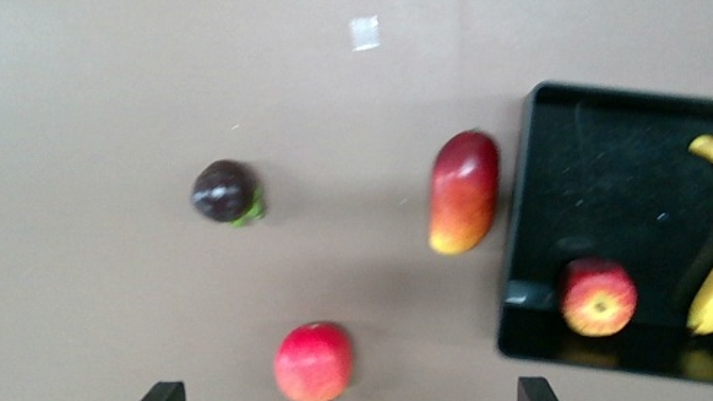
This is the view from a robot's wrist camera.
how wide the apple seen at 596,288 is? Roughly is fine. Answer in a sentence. The width of the apple seen at 596,288 is 7 centimeters.
